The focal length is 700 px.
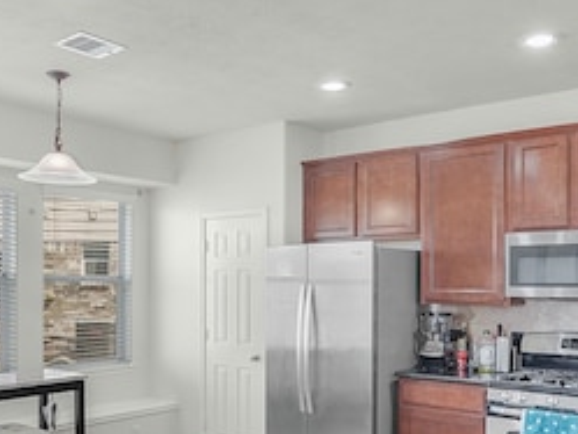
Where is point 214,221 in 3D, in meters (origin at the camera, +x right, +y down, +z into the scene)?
(-0.60, 0.05, 5.49)

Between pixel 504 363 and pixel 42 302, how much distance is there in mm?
3233

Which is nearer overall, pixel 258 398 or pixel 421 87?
pixel 421 87

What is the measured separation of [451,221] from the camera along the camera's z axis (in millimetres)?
4596

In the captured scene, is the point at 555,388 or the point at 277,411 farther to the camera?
the point at 277,411

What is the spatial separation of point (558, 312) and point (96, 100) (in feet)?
10.5

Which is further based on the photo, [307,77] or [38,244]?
[38,244]

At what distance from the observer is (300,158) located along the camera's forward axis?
17.3ft

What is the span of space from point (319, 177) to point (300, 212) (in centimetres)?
29

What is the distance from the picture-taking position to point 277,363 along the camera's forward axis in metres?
4.78

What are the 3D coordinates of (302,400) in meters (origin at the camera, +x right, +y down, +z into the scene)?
(0.09, 1.24, 4.61)

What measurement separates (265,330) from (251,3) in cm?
251

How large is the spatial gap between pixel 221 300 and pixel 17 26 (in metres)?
2.77

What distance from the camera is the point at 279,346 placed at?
4.78 meters

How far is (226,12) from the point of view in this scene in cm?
311

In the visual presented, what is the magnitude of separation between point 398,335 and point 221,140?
81.6 inches

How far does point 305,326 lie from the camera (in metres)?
4.64

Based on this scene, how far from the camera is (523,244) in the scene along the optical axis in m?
4.28

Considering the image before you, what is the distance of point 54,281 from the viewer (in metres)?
5.17

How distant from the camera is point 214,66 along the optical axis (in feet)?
12.5

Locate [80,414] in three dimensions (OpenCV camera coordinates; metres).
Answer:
(-1.26, 1.19, 4.03)
